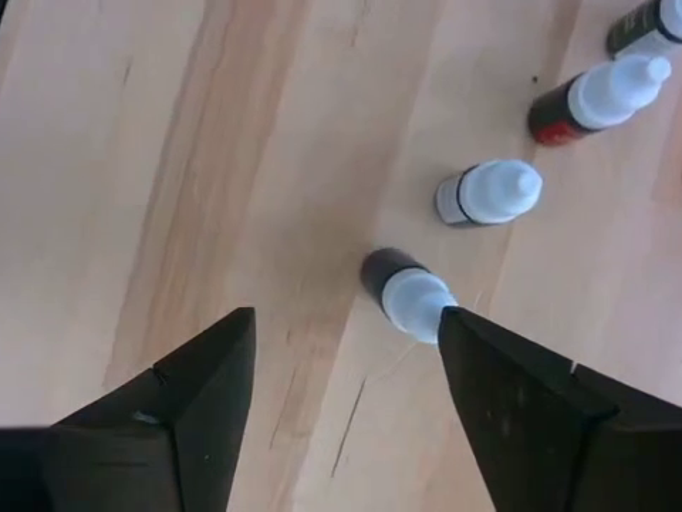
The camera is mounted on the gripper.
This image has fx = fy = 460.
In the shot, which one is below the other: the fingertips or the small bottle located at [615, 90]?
the fingertips

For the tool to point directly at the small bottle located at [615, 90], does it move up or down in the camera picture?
up

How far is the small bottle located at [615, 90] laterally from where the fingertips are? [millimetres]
68 to the right

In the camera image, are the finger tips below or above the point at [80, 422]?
above

